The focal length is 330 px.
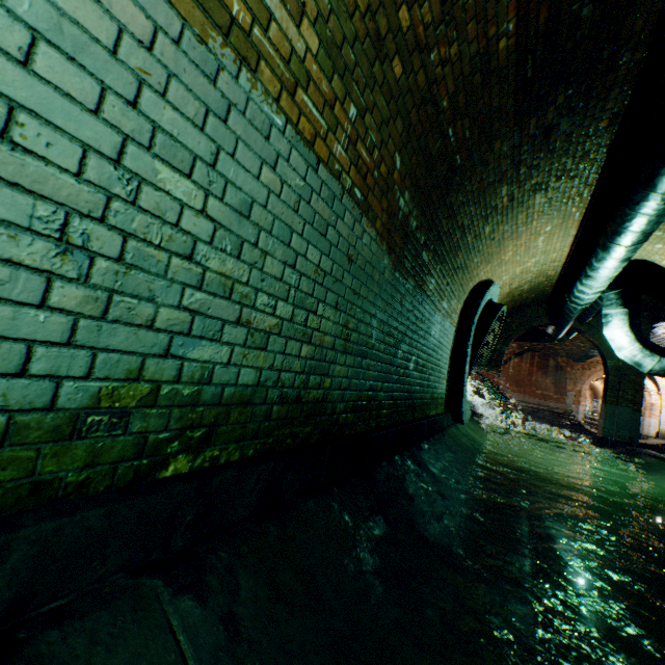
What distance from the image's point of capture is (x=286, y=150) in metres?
1.61

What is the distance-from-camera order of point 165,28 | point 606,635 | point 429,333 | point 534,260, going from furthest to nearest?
point 534,260 → point 429,333 → point 606,635 → point 165,28

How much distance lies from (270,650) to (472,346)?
6605 millimetres

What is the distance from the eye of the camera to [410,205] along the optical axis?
3166mm

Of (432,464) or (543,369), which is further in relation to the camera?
(543,369)

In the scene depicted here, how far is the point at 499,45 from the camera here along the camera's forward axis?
2832mm

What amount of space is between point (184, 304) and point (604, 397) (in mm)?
14142

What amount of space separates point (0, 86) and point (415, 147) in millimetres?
2782

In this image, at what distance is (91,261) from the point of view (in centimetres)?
97

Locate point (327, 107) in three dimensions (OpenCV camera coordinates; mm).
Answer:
(-26, -1238, 1829)

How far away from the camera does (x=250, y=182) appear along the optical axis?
1454mm

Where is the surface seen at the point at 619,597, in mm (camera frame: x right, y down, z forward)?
(2086, 1927, 2414)

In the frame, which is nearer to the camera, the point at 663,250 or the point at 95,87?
the point at 95,87

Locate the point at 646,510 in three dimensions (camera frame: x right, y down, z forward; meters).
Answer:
(4.72, 2.68, 5.00)

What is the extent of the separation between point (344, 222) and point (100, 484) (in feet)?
6.09

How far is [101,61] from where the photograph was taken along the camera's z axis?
922 mm

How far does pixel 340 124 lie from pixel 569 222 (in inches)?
256

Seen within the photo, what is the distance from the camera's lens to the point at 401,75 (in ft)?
7.72

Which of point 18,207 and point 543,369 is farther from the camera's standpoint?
point 543,369

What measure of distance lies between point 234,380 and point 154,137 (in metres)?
0.98

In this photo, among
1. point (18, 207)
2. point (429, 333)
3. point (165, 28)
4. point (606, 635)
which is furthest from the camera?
point (429, 333)

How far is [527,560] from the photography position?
2.43m

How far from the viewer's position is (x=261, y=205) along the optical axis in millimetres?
1528
